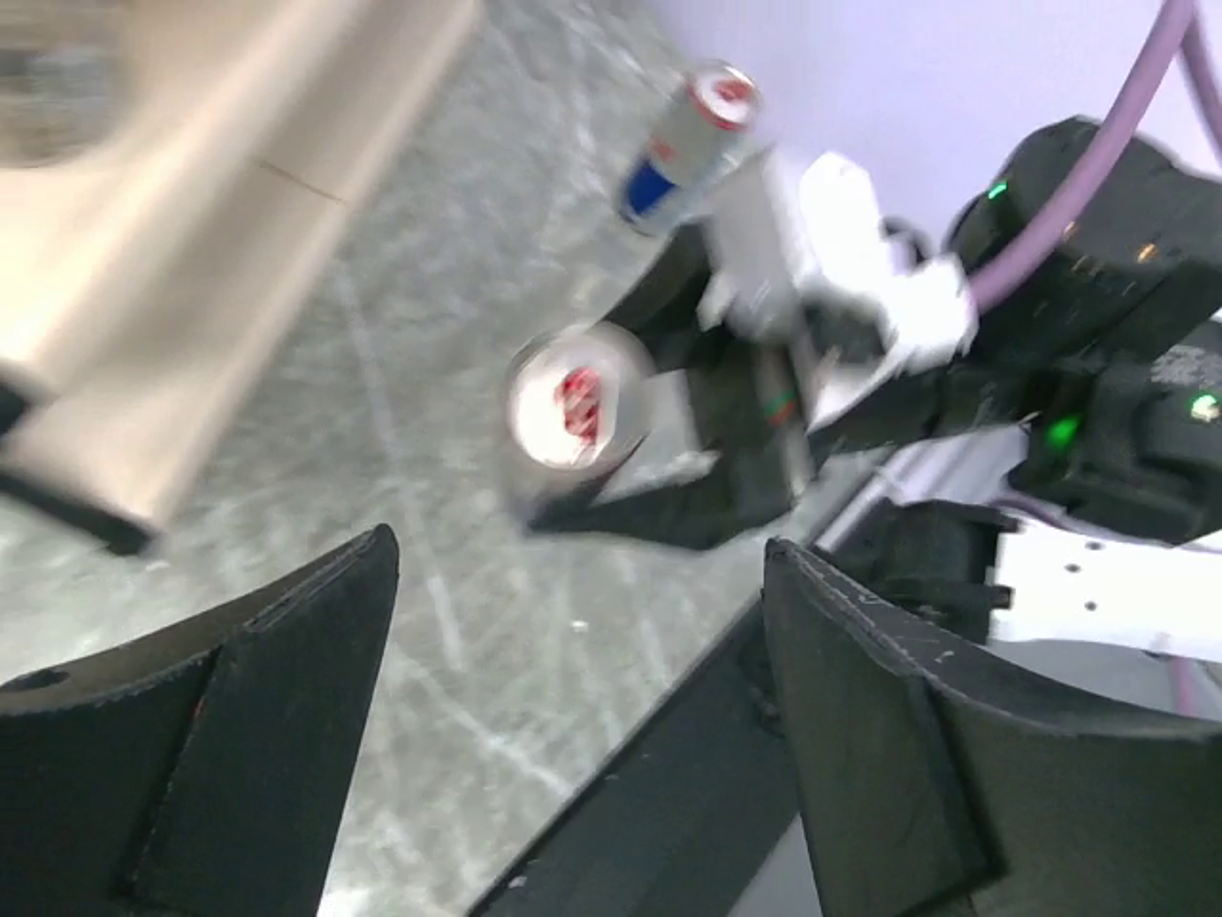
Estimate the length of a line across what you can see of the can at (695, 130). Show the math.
Actual size ≈ 13.8 cm
Edges: (626, 221), (741, 71)
Size in pixels = √((741 - 626)² + (221 - 71)²) = 189 px
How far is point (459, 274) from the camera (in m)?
0.526
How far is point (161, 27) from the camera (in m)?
0.247
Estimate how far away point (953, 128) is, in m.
0.590
